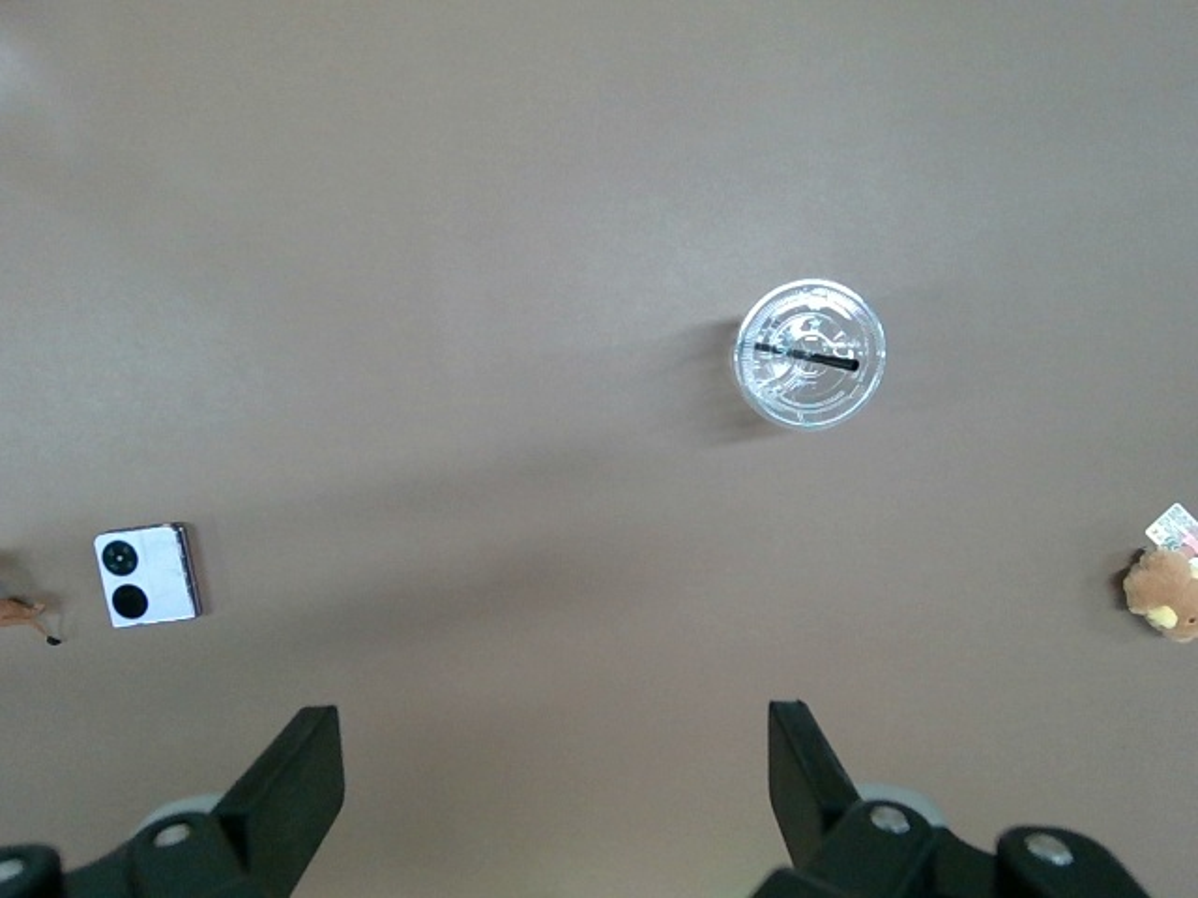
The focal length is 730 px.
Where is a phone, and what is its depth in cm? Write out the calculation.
Pixel: (146, 575)
Endpoints: (139, 529), (156, 623)
Size in the image = sqrt((156 - 139)^2 + (623 - 529)^2) = 96 px
True size ≈ 8.6 cm
Depth = focal length * true size / size in the image = 730 * 8.6 / 96 = 65.4 cm
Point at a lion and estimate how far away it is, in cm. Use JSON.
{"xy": [23, 610], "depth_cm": 64.8}
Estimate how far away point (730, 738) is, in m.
0.662
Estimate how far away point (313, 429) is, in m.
0.630
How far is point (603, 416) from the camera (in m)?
0.622
